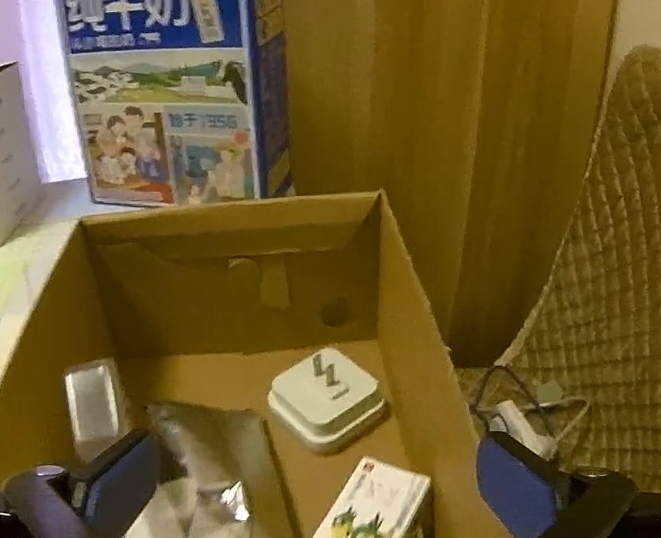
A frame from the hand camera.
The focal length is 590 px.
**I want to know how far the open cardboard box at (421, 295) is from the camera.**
0.303 m

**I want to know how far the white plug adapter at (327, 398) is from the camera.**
0.376 m

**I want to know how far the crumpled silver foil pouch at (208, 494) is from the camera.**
0.277 m

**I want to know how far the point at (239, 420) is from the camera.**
0.361 m

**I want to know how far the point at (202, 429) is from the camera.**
0.316 m

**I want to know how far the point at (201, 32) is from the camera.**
0.523 m

